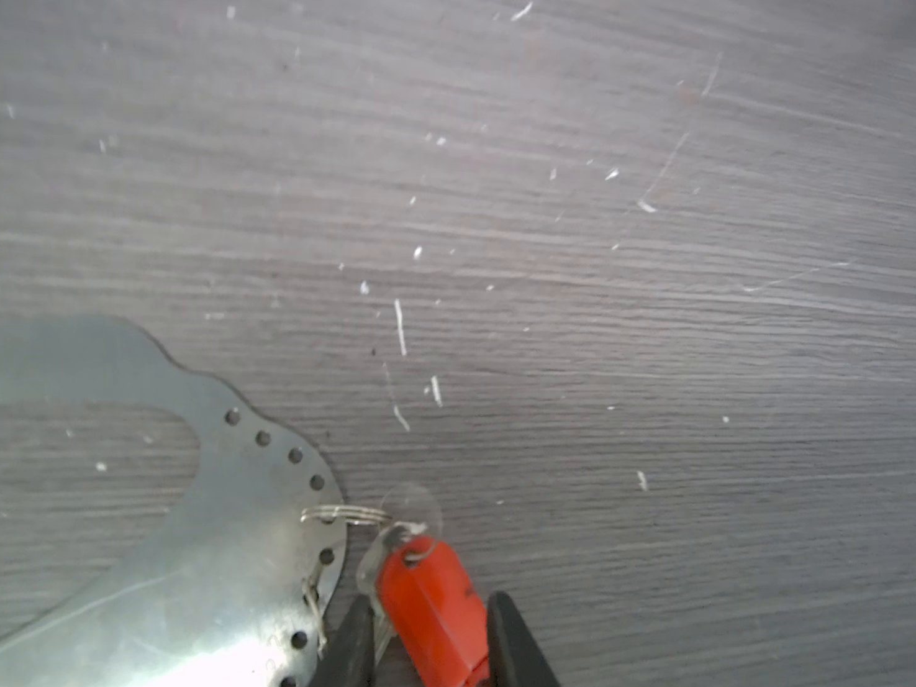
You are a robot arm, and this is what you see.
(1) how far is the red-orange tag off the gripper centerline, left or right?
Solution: left: 0.2 cm
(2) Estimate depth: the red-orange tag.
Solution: approximately 9.3 cm
